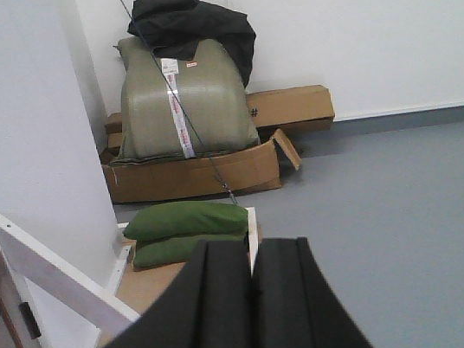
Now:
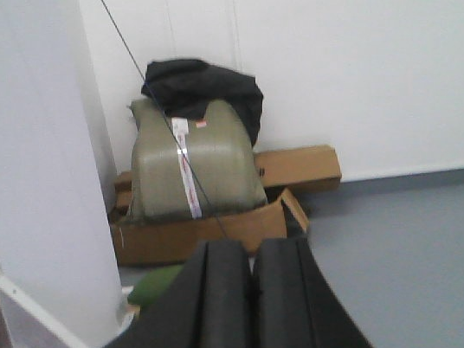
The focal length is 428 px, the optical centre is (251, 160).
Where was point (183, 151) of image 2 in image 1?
[173, 91]
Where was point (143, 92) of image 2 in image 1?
[130, 30]
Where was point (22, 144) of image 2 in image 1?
[6, 80]
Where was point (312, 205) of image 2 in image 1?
[304, 144]
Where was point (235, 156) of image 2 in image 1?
[226, 96]
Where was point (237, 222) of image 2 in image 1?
[230, 162]
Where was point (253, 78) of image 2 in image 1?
[244, 16]
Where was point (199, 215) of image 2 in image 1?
[192, 154]
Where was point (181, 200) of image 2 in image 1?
[173, 140]
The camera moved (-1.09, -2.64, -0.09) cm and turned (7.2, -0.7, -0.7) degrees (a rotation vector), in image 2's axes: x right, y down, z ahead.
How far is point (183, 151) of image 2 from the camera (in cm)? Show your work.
In image 1: (173, 91)
Lens distortion: small
Without the rotation = (173, 91) rotated by (-7.2, 0.7, 0.7) degrees = (180, 145)
Shift in y = 145 - 151 = -6 px, too small to triangulate
Depth by eye ≈ 194.5 cm
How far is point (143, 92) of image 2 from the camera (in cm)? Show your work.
In image 1: (130, 30)
Lens distortion: small
Without the rotation = (130, 30) rotated by (-7.2, 0.7, 0.7) degrees = (140, 86)
Shift in y = 86 - 92 = -6 px, too small to triangulate
Depth by eye ≈ 217.7 cm
